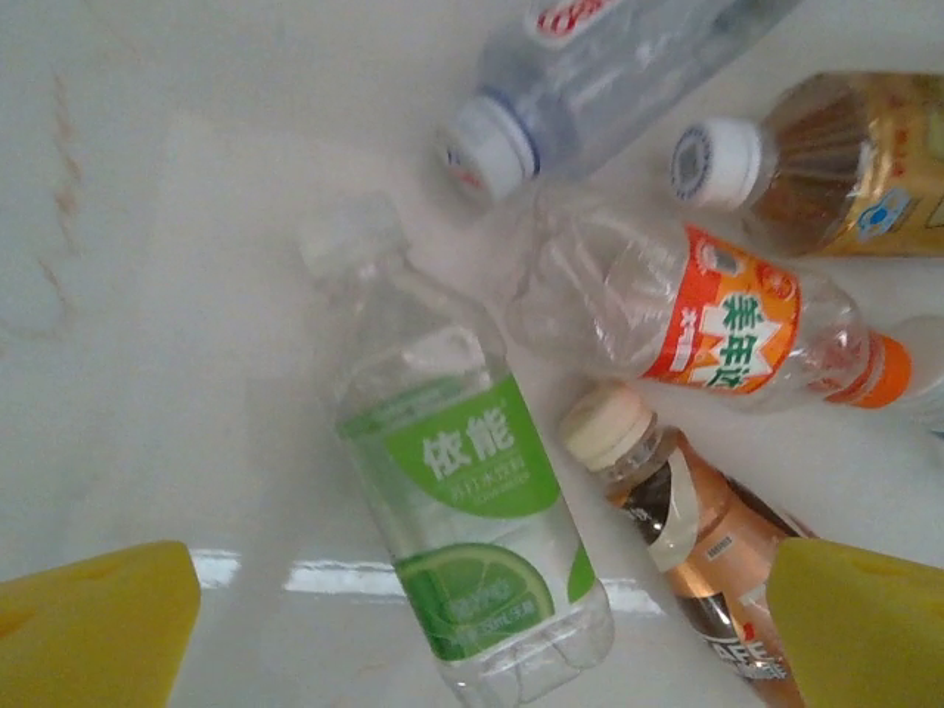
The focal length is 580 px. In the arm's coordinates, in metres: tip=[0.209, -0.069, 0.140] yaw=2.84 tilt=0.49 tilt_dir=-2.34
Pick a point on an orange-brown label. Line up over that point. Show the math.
Orange-brown label: pixel (732, 328)
Where the gripper would land: (422, 473)
Error right in the picture ≈ 0.095 m
Error up in the picture ≈ 0.040 m
Picture right, in the arm's axes = (cos(yaw), sin(yaw)) = (cos(2.84), sin(2.84)) = (-0.955, 0.297)
Picture up, in the arm's axes = (-sin(yaw), cos(yaw)) = (-0.297, -0.955)
Move = error right · picture right + error up · picture up = 0.095 · (-0.955, 0.297) + 0.040 · (-0.297, -0.955) = (-0.103, -0.010) m
New position = tip + move = (0.209, -0.069) + (-0.103, -0.010) = (0.106, -0.079) m
Distance to move = √((-0.103)² + (-0.010)²) = 0.103 m
Lined up before the move (within 0.02 m)? 0.103 ≥ 0.02, so no
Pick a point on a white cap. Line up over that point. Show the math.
White cap: pixel (483, 146)
Where the gripper would land: (422, 473)
Error right in the picture ≈ 0.022 m
Error up in the picture ≈ 0.096 m
Picture right, in the arm's axes = (cos(yaw), sin(yaw)) = (cos(2.84), sin(2.84)) = (-0.955, 0.297)
Picture up, in the arm's axes = (-sin(yaw), cos(yaw)) = (-0.297, -0.955)
Move = error right · picture right + error up · picture up = 0.022 · (-0.955, 0.297) + 0.096 · (-0.297, -0.955) = (-0.050, -0.085) m
New position = tip + move = (0.209, -0.069) + (-0.050, -0.085) = (0.159, -0.154) m
Distance to move = √((-0.050)² + (-0.085)²) = 0.099 m
Lined up before the move (within 0.02 m)? 0.099 ≥ 0.02, so no
